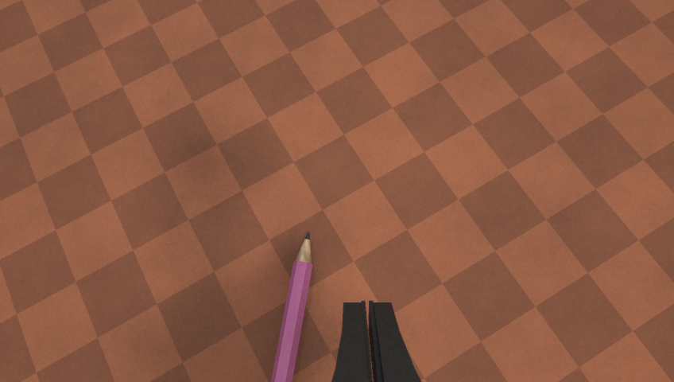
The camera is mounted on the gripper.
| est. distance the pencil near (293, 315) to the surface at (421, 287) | 6.8 centimeters |
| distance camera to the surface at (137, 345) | 25.5 centimeters |
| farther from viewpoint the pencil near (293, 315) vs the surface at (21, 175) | the surface at (21, 175) |
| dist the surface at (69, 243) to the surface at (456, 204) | 21.8 centimeters |
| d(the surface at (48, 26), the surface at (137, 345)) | 22.2 centimeters |
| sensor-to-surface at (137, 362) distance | 25.2 centimeters |
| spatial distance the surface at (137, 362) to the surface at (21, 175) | 13.5 centimeters |
